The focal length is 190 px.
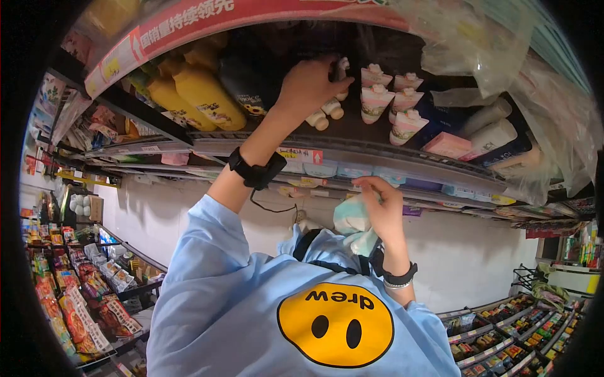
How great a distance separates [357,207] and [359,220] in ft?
0.073

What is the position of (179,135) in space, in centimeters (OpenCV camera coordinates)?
(-32.6, -14.2, 36.5)

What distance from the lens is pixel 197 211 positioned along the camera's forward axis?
25.5 cm

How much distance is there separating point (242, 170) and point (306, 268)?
0.224 m

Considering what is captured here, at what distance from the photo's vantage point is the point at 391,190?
0.282m

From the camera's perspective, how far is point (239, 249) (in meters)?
0.276

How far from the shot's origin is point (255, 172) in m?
0.266

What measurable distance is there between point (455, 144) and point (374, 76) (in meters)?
0.175

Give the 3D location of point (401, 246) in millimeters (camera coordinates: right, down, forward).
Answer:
(142, 85, 288)

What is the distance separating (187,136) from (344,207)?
1.294 feet

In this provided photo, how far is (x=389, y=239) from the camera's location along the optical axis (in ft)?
0.936

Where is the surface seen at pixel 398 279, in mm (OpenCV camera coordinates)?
(150, 154, 304)

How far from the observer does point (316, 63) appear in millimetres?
219

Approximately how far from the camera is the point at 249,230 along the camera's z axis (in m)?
1.692

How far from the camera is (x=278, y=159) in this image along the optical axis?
306mm

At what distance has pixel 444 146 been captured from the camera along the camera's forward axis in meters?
0.272

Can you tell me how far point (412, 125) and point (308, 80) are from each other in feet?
0.572

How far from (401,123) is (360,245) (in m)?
0.220
